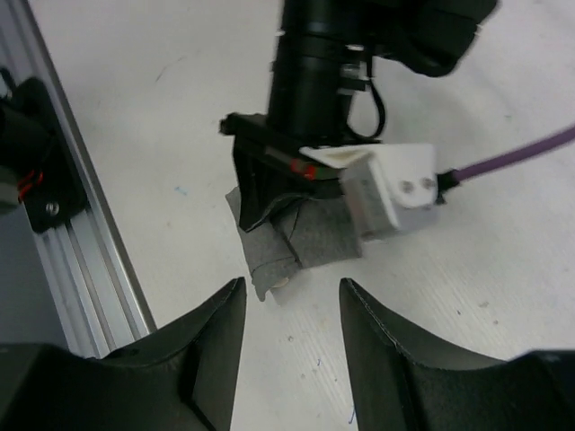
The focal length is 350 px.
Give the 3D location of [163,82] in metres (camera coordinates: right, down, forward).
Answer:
(-0.147, -0.156, 0.393)

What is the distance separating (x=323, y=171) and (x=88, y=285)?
0.976ft

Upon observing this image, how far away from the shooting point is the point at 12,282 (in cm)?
38.7

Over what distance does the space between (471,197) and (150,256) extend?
304 millimetres

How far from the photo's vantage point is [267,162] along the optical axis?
0.229 metres

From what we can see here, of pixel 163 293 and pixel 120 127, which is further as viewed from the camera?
pixel 120 127

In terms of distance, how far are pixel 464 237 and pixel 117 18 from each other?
18.35 inches

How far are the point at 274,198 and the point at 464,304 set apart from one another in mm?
171

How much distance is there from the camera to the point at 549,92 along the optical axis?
0.293m

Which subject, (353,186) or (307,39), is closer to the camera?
(353,186)

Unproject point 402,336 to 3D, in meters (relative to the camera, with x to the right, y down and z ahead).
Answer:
(0.027, 0.029, 0.088)

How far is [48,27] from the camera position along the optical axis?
0.456 meters

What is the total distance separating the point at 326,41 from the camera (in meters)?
0.199

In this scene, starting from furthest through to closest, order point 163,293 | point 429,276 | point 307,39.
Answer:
1. point 163,293
2. point 429,276
3. point 307,39

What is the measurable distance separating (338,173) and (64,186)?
0.333 metres

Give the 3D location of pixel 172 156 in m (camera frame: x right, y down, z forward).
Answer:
(-0.128, -0.068, 0.371)

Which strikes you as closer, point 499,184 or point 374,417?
point 374,417

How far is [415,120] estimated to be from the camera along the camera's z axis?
1.035ft

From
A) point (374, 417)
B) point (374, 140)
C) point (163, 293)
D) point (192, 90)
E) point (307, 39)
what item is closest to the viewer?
point (374, 417)

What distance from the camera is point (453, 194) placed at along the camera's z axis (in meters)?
0.296

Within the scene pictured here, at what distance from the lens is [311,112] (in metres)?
0.214

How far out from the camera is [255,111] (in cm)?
35.7

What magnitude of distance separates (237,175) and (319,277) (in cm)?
11.3
